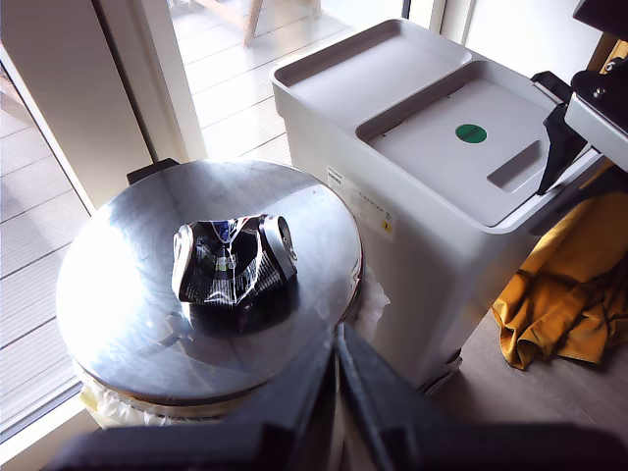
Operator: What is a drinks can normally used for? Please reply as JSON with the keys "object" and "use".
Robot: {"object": "drinks can", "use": "holding a beverage for storage and drinking"}
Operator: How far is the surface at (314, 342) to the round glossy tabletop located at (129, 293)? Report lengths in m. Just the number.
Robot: 0.332
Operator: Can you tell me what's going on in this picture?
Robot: A crushed can rests on a round, shiny metal lid beside a tall grey container, with a glass door on the left and mustard-coloured fabric on the right.
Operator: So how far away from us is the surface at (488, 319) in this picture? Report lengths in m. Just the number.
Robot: 1.118
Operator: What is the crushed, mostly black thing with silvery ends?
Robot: It is a crumpled drinks can.
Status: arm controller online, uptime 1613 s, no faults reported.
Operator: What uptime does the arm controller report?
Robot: 1613 s
